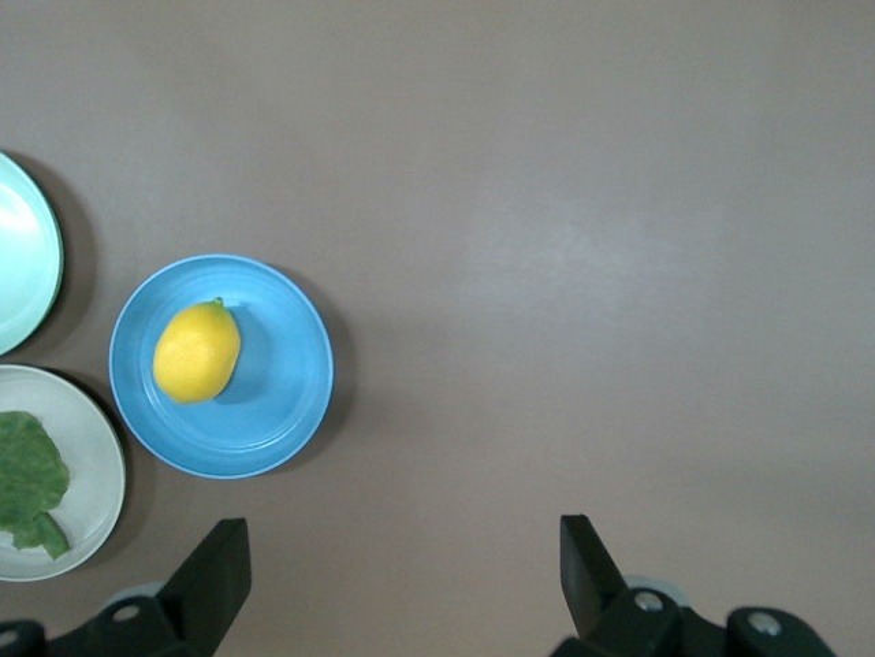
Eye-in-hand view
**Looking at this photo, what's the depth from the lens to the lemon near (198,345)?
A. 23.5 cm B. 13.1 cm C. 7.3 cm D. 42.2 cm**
D

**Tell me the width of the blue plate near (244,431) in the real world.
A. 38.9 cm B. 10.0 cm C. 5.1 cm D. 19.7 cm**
D

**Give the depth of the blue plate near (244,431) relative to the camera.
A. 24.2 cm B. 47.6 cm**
B

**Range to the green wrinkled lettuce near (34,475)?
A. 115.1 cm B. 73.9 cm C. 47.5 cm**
C

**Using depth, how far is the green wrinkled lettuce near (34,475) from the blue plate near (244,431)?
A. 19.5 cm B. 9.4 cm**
A

